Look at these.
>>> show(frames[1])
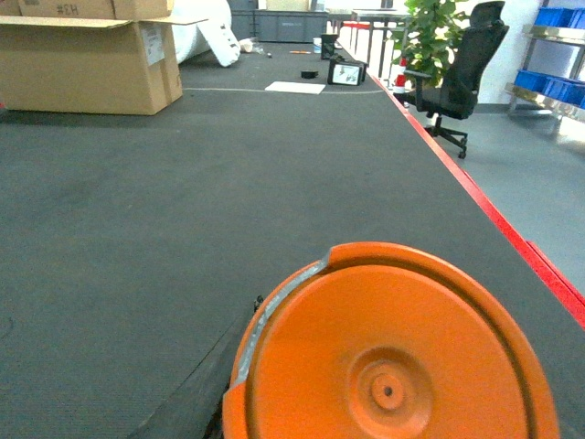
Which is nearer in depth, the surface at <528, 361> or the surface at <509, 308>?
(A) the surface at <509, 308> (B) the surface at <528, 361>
(B) the surface at <528, 361>
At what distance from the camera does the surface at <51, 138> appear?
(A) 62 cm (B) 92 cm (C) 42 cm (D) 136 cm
(B) 92 cm
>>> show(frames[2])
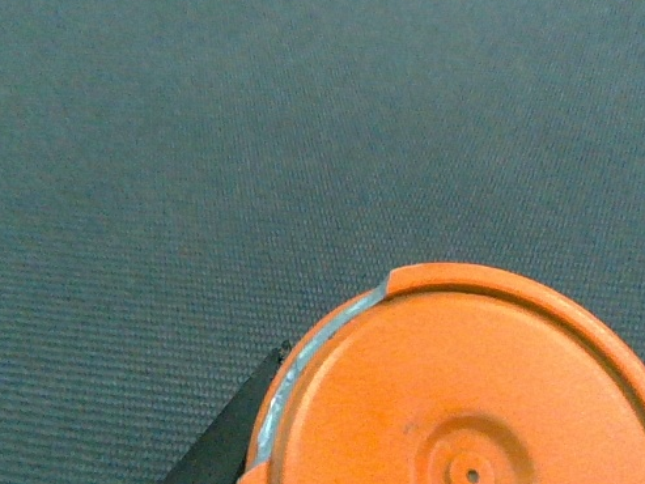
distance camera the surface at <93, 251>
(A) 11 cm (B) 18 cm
(B) 18 cm
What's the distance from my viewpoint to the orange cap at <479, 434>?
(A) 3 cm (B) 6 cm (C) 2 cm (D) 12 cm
(B) 6 cm
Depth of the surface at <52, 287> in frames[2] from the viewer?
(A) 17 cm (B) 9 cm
(A) 17 cm
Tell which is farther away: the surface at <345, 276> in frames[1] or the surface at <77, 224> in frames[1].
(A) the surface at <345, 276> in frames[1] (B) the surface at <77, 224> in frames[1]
(B) the surface at <77, 224> in frames[1]
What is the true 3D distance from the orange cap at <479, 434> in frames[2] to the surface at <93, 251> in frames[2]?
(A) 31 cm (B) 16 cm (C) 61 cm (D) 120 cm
(B) 16 cm
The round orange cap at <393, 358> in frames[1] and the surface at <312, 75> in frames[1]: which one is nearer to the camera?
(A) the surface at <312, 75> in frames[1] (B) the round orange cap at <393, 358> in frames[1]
(B) the round orange cap at <393, 358> in frames[1]
